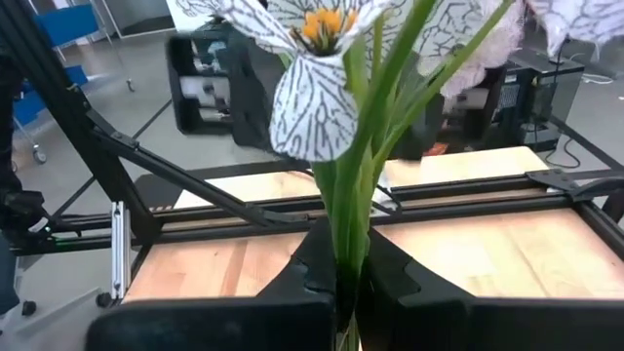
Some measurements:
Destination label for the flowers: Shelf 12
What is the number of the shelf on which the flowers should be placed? The flowers should be placed on shelf 12.
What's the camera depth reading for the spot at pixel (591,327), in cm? 3.5 cm
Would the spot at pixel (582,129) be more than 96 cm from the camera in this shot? yes
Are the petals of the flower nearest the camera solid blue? No, they are white with dark veins.
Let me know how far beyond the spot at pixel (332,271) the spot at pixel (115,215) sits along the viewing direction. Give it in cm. 44.0 cm
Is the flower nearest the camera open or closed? It is open.
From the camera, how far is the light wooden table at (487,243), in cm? 46.6 cm
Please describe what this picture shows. Pale flowers with dark veins and green stems stand close to the camera between dark gripper parts, with a light wooden work surface, a black frame and assorted equipment behind them.
